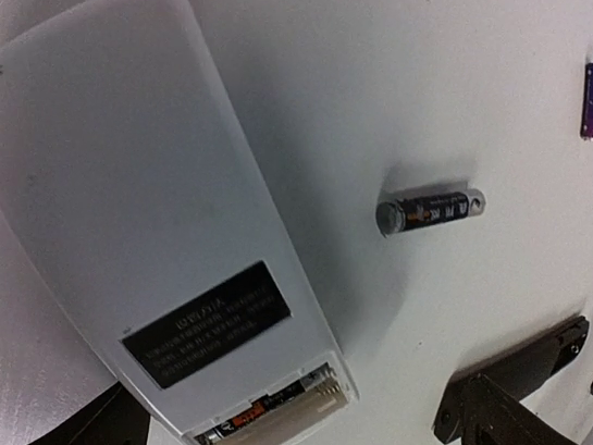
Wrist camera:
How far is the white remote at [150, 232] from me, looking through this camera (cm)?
Estimated at 6.7 cm.
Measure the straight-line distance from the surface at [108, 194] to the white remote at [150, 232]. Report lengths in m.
Around 0.011 m.
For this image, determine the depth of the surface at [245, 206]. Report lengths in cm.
Somewhere near 7.4 cm.
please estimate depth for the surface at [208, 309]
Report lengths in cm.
About 7.7 cm from the camera.
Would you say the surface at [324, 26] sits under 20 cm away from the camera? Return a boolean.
True
